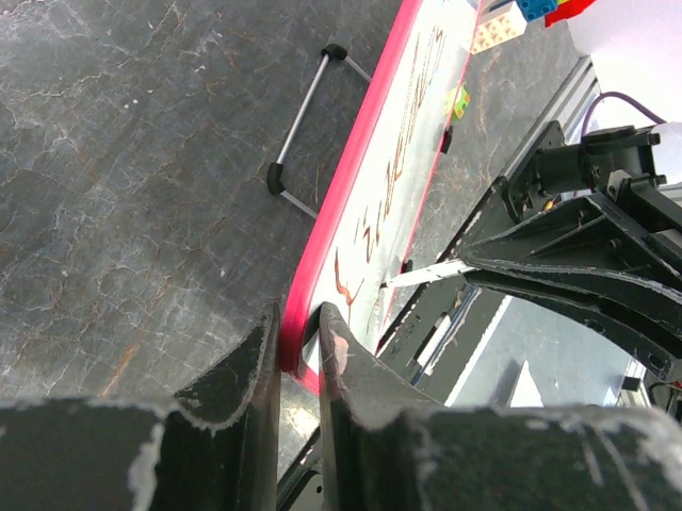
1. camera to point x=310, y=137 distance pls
40 centimetres
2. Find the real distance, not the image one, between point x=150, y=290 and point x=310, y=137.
19 centimetres
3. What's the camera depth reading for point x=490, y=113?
60 centimetres
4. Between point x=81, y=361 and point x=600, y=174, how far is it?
59 centimetres
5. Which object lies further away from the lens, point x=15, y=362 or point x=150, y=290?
Point x=150, y=290
